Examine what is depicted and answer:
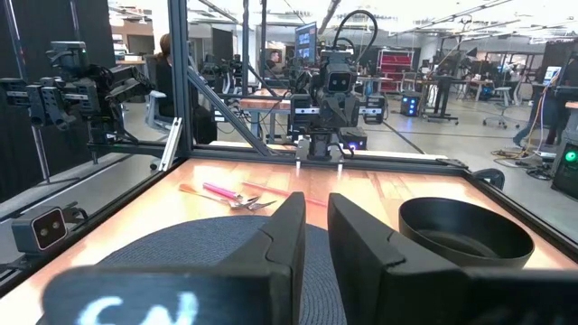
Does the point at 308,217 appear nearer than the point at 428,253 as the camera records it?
No

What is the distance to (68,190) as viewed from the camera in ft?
6.55

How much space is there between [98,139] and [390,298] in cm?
90.5

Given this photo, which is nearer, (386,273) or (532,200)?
(386,273)

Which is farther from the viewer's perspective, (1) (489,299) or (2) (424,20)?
(2) (424,20)

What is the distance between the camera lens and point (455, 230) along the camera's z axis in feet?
1.55

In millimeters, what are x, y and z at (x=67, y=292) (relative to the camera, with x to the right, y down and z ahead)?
(-25, 15, 33)

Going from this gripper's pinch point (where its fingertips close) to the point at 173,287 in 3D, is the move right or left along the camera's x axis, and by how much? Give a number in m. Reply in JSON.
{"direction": "left", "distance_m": 0.023}

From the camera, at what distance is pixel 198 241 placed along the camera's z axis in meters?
0.42

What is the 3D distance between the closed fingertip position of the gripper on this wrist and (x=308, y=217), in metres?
0.41

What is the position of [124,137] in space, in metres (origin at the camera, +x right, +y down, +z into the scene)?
(-0.458, -0.061, 0.813)

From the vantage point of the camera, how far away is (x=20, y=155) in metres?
1.93

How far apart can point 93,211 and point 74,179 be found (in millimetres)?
2109

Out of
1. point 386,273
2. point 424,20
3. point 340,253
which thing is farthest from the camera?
point 424,20

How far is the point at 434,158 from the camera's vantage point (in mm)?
802

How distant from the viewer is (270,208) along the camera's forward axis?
53.4 cm

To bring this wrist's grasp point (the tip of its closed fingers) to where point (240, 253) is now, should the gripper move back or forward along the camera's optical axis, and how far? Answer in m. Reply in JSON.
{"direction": "back", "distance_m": 0.047}

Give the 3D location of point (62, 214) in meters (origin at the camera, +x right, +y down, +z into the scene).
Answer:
(-0.310, 0.076, 0.398)

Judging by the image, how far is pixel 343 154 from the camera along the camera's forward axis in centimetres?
77.4

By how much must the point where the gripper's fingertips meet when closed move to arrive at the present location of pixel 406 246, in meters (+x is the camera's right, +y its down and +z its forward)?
(0.017, 0.001, -0.043)

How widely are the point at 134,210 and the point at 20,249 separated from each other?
16.2cm

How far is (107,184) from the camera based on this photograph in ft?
6.91

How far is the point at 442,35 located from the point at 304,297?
4.68m

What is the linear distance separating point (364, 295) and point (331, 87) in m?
0.56

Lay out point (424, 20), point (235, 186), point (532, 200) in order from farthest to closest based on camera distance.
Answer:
1. point (424, 20)
2. point (532, 200)
3. point (235, 186)

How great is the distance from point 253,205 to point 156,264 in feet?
0.66

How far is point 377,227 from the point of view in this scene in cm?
7.5
